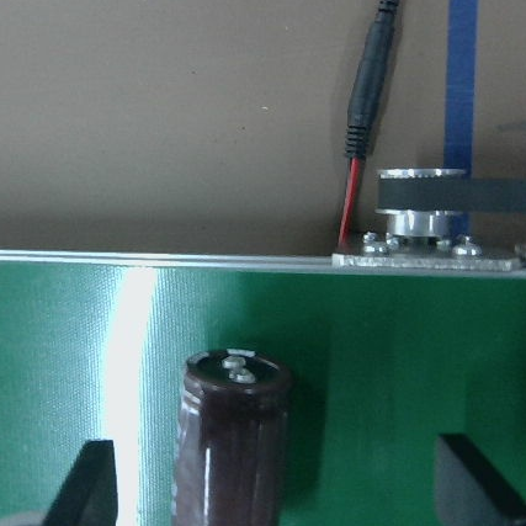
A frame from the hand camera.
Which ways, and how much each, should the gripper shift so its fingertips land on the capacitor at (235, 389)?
To get to the capacitor: 1.0 cm to the left, 2.2 cm up and 1.0 cm back.
